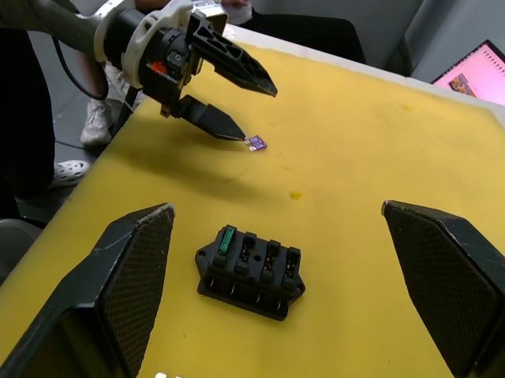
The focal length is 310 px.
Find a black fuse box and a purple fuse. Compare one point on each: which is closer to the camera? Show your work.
Black fuse box: pixel (248, 272), depth: about 20.4 cm
Purple fuse: pixel (256, 143), depth: about 33.7 cm
Compare the depths: 20.4 < 33.7
Closer: black fuse box
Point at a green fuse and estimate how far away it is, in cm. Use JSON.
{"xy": [226, 239], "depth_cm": 20.7}
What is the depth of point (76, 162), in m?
1.120
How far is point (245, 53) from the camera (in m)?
0.249
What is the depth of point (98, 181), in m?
0.259
